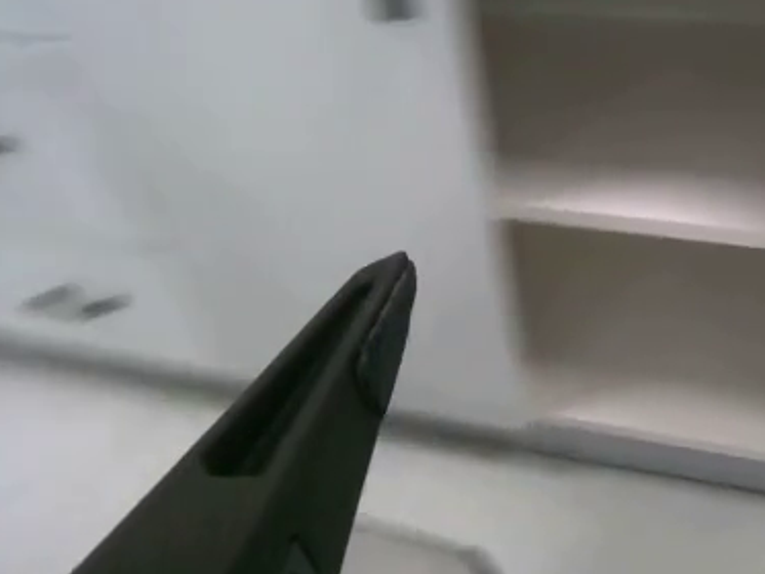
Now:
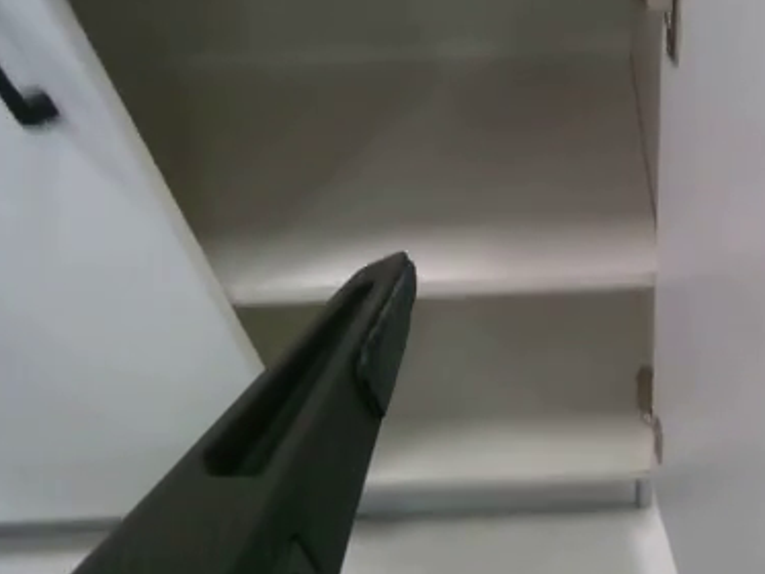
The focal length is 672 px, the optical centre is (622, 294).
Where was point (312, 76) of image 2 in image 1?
[570, 24]
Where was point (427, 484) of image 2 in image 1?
[622, 432]
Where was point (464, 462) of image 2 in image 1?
[660, 418]
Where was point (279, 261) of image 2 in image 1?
[542, 186]
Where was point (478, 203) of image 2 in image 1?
[733, 160]
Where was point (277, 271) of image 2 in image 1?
[541, 194]
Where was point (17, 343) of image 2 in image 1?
[312, 224]
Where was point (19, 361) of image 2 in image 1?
[308, 241]
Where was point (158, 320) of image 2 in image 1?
[431, 223]
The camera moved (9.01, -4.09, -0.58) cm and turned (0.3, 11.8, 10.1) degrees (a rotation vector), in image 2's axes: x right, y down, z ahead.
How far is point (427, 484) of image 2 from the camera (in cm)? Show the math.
Match in image 1: (622, 432)
Lens distortion: small
Without the rotation = (622, 432) rotated by (-0.3, -11.8, -10.1) degrees = (508, 448)
Shift in x = 508 - 427 = 81 px
Pixels from centre = 508 - 622 = -114 px
Depth = (focal length * move right - pixels from centre * move ahead) / shift = (672 * 9.01 - (-114) * (-0.58)) / 81 = (6054.72 - 66.12) / 81 = 5988.6 / 81 = 73.9 cm
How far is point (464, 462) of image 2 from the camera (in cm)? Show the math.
Match in image 1: (660, 418)
Lens distortion: small
Without the rotation = (660, 418) rotated by (-0.3, -11.8, -10.1) degrees = (543, 426)
Shift in x = 543 - 464 = 79 px
Pixels from centre = 543 - 622 = -79 px
Depth = (focal length * move right - pixels from centre * move ahead) / shift = (672 * 9.01 - (-79) * (-0.58)) / 79 = (6054.72 - 45.82) / 79 = 6008.9 / 79 = 76.1 cm
